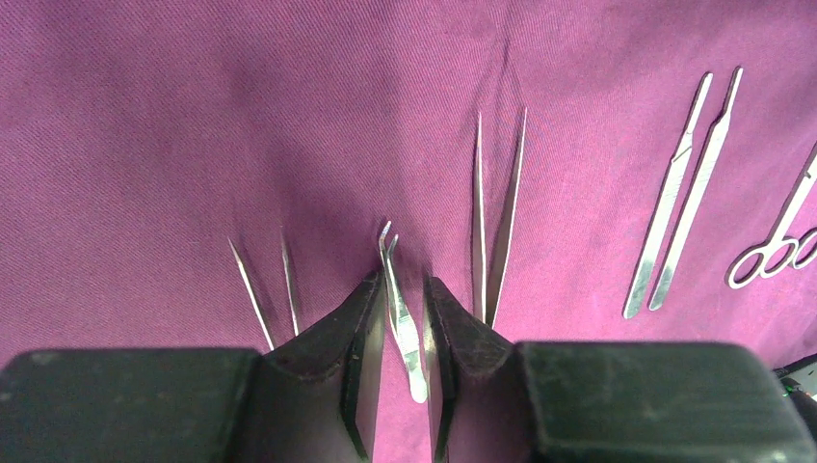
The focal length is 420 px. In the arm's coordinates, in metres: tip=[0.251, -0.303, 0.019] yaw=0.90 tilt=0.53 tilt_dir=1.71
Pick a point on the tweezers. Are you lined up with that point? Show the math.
Tweezers: at (486, 280)
Going straight down, the gripper lands at: (399, 281)
Gap right in the image ≈ 0.037 m
Gap up in the image ≈ -0.008 m
Image right, in the arm's axes = (cos(yaw), sin(yaw)) = (cos(0.90), sin(0.90)) = (0.622, 0.783)
Image up, in the arm's axes = (-sin(yaw), cos(yaw)) = (-0.783, 0.622)
Move = gap right · image right + gap up · image up = 0.037 · (0.622, 0.783) + (-0.008) · (-0.783, 0.622) = (0.029, 0.024) m
Target = tip + move = (0.251, -0.303) + (0.029, 0.024) = (0.280, -0.279) m
Length of the move = √(0.029² + 0.024²) = 0.038 m
Lined up (within 0.02 m)? 0.038 ≥ 0.02, so no
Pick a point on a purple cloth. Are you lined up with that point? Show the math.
Purple cloth: at (211, 121)
Going straight down, the gripper lands at: (399, 281)
Gap right in the image ≈ -0.050 m
Gap up in the image ≈ 0.063 m
Image right, in the arm's axes = (cos(yaw), sin(yaw)) = (cos(0.90), sin(0.90)) = (0.622, 0.783)
Image up, in the arm's axes = (-sin(yaw), cos(yaw)) = (-0.783, 0.622)
Move = gap right · image right + gap up · image up = -0.050 · (0.622, 0.783) + 0.063 · (-0.783, 0.622) = (-0.080, 0.000) m
Target = tip + move = (0.251, -0.303) + (-0.080, 0.000) = (0.171, -0.303) m
Length of the move = √((-0.080)² + 0.000²) = 0.080 m
Lined up (within 0.02 m)? 0.080 ≥ 0.02, so no
